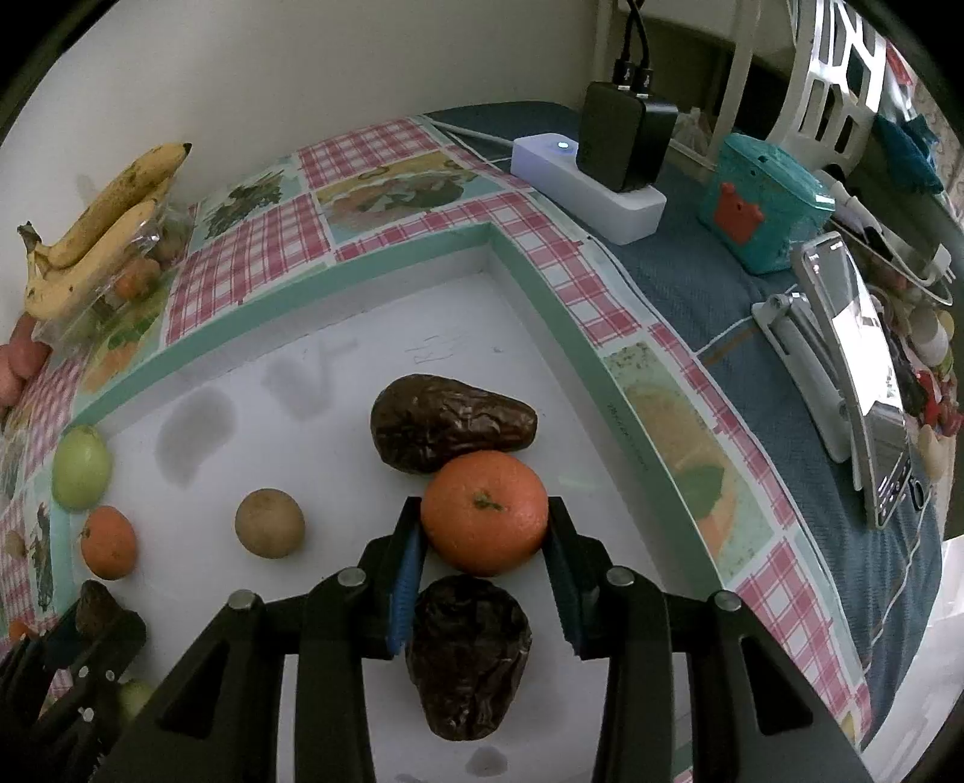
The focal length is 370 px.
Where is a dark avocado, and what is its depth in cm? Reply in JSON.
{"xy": [449, 429], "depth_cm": 11.5}
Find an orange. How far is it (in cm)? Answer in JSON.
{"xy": [484, 521], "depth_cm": 9.8}
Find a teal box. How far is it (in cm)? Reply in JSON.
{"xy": [766, 226], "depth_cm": 16.6}
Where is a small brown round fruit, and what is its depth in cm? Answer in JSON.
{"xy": [270, 523], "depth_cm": 10.7}
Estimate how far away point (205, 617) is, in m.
0.106
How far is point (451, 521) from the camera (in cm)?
10.0
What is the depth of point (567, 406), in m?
0.149
